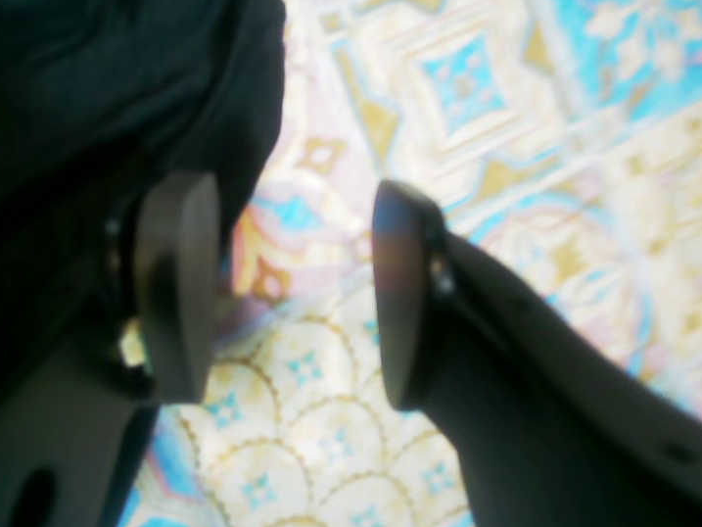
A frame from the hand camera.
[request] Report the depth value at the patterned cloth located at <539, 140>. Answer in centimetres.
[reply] The distance between the camera and the patterned cloth located at <539, 140> comes out to 20.5 cm.
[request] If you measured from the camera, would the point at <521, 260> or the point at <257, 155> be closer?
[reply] Between the point at <521, 260> and the point at <257, 155>, the lens is nearest to the point at <257, 155>.
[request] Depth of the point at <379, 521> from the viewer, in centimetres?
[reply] Along the camera's viewing axis, the point at <379, 521> is 18.4 cm out.
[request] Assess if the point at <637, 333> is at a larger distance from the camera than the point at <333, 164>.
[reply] Yep.
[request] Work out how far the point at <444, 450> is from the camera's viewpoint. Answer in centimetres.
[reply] In camera coordinates, the point at <444, 450> has a depth of 19.3 cm.
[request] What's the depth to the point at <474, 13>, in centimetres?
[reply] From the viewpoint of this photo, the point at <474, 13> is 19.5 cm away.
